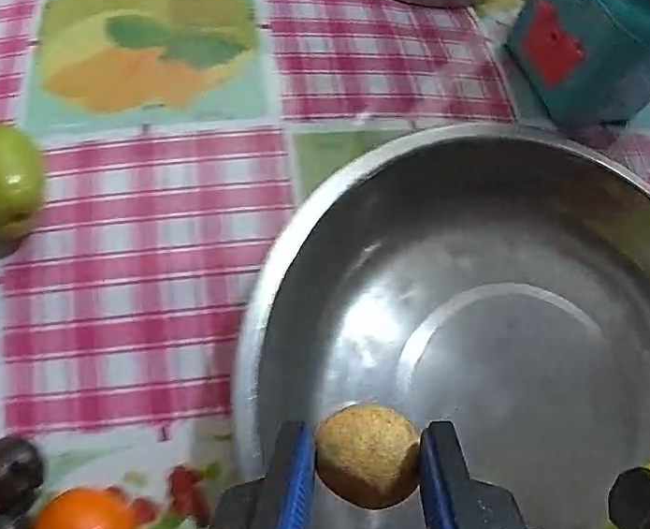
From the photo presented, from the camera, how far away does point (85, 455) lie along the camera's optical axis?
0.184 meters

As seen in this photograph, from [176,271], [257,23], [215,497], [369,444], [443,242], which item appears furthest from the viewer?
[257,23]

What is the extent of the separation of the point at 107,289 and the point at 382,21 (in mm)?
200

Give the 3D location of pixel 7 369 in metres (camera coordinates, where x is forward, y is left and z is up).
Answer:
(0.190, 0.120, -0.038)

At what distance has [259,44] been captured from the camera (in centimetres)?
26.8

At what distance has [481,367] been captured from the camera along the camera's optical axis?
223 millimetres

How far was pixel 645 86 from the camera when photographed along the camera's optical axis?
0.257 m

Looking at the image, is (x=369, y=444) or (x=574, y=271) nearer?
(x=369, y=444)

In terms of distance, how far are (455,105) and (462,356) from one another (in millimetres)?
129

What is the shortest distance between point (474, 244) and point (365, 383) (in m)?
0.079

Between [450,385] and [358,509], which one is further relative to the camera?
[450,385]

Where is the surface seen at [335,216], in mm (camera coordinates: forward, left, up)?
(206, -4, 17)

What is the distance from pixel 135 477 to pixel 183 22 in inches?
8.34

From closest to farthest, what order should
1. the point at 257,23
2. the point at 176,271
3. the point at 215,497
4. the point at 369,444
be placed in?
1. the point at 369,444
2. the point at 215,497
3. the point at 176,271
4. the point at 257,23

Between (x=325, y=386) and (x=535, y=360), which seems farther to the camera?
(x=535, y=360)

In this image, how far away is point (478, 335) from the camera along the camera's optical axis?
229 mm

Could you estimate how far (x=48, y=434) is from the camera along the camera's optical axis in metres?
0.184

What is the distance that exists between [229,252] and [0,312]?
9.6cm

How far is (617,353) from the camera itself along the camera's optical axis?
0.237 metres

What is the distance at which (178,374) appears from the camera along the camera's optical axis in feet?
0.663

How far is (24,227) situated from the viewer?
198 mm

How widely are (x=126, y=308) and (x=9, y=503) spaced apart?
0.278 ft

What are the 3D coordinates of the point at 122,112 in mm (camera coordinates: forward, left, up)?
(240, 91, 68)
